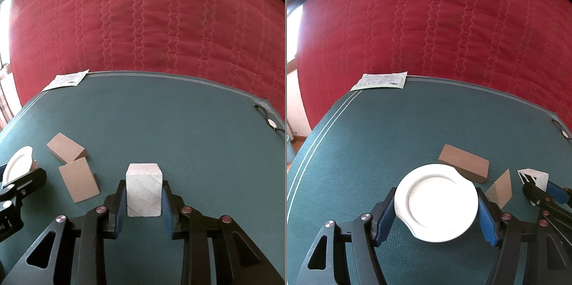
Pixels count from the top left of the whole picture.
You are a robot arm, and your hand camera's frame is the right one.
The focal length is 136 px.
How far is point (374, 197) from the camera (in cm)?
12.6
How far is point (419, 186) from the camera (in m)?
0.11
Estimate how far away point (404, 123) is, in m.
0.21
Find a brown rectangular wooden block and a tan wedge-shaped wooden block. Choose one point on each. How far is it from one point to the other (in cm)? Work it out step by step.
Brown rectangular wooden block: at (464, 163), depth: about 15.2 cm
Tan wedge-shaped wooden block: at (501, 188), depth: about 12.8 cm
Gap across the image: about 4.5 cm
Depth gap = 15.2 - 12.8 = 2.4 cm
Straight-line distance = sqrt(gap across the image^2 + depth gap^2) = sqrt(4.5^2 + 2.4^2) = 5.1 cm
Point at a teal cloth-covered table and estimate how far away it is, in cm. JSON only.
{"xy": [396, 131], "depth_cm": 19.2}
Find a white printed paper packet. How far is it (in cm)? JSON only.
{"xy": [380, 81], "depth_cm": 29.5}
